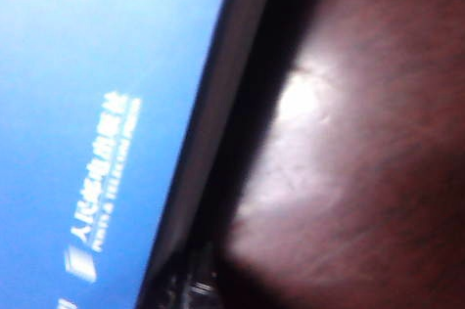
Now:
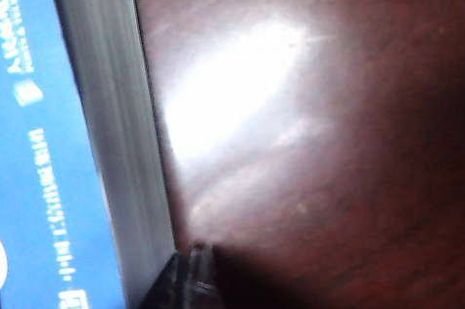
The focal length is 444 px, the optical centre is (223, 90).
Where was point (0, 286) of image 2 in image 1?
out of view
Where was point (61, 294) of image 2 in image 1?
out of view
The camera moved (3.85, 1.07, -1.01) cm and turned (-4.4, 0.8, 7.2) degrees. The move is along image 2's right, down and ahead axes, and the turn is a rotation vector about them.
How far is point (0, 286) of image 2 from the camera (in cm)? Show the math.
In image 1: out of view, so can't triangulate
Estimated depth ≈ 10.5 cm
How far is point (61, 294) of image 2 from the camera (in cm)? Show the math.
In image 1: out of view, so can't triangulate
Estimated depth ≈ 9.9 cm
